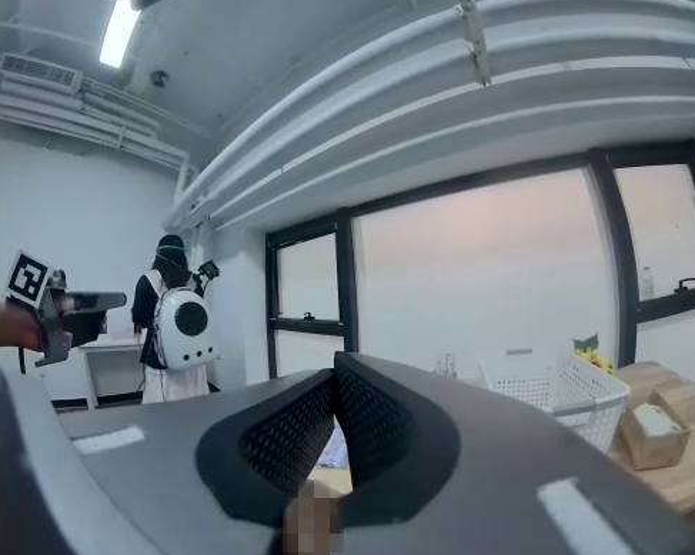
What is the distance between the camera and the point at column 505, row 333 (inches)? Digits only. 41.1
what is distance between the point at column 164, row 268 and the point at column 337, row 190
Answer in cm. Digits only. 118.0
